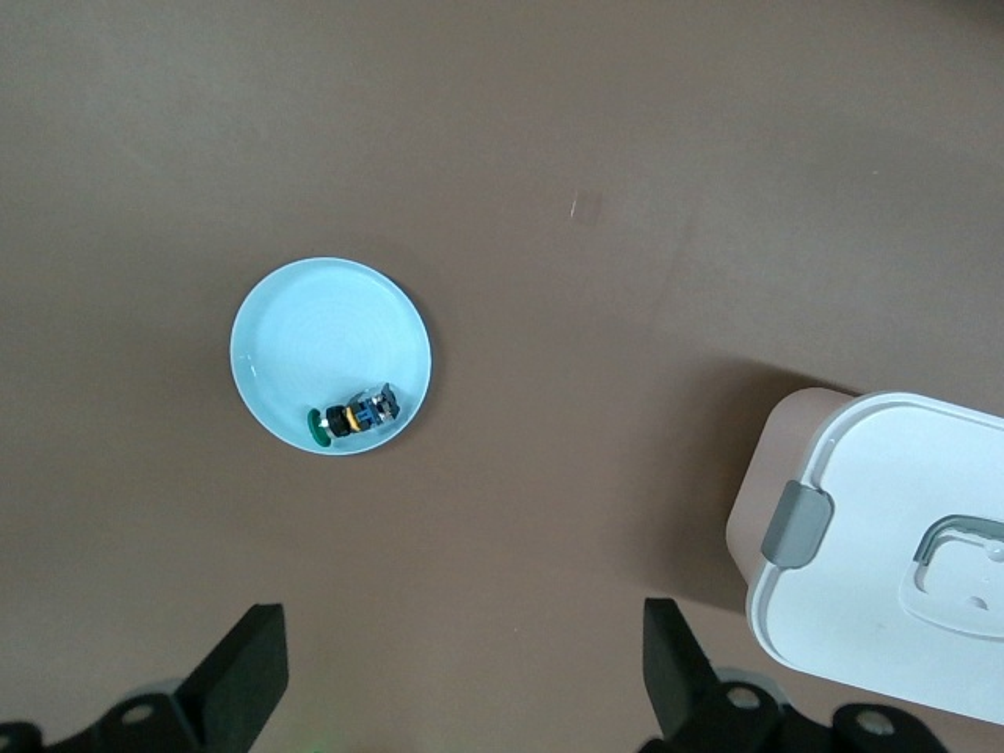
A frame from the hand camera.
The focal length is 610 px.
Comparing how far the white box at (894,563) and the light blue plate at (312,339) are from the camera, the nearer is the white box.
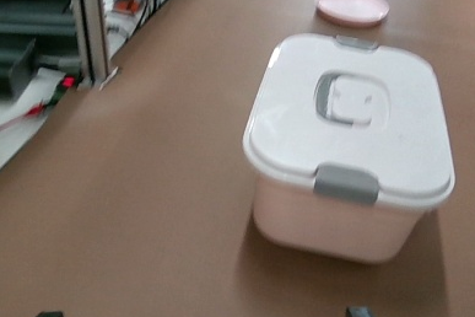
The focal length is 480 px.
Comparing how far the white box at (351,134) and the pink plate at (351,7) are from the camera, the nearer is the white box.
